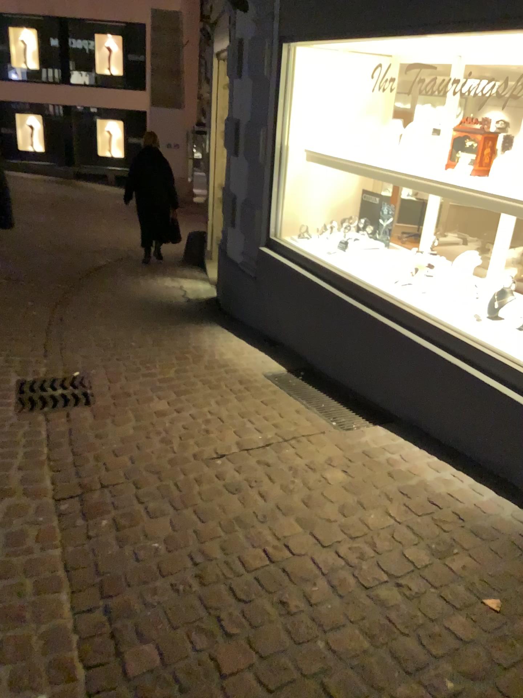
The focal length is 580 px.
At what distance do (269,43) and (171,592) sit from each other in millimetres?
3333

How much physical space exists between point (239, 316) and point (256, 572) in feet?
9.76

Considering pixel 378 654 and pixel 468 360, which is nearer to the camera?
pixel 378 654

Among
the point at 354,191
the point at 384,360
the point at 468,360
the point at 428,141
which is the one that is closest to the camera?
the point at 468,360

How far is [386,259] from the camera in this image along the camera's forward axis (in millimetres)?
3738

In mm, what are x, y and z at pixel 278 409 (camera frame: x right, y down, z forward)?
(90, 351, 3037)

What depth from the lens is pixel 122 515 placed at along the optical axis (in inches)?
83.7

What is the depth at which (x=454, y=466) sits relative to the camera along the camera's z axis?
2.54 meters

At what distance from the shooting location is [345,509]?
2.16 meters

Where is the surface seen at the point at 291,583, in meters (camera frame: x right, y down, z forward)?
(0.09, 0.74, 1.78)

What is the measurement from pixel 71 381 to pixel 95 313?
1.38 metres

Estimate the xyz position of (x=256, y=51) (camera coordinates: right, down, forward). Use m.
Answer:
(-0.03, -1.98, 4.00)

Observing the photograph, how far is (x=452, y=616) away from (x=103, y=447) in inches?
63.2

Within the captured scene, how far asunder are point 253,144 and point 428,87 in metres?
1.75

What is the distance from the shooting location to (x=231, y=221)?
4.75 metres

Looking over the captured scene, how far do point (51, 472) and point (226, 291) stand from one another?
2725 mm

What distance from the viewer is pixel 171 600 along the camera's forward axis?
1.73 metres

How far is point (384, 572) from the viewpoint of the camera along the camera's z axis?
1829 millimetres

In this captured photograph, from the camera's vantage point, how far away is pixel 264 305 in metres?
4.24

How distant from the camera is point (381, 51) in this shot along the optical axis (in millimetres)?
3422

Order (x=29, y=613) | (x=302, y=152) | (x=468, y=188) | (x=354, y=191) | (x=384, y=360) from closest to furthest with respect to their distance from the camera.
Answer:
(x=29, y=613), (x=468, y=188), (x=384, y=360), (x=302, y=152), (x=354, y=191)

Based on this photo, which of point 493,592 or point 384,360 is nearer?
point 493,592

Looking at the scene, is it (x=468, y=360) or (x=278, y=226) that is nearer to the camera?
(x=468, y=360)
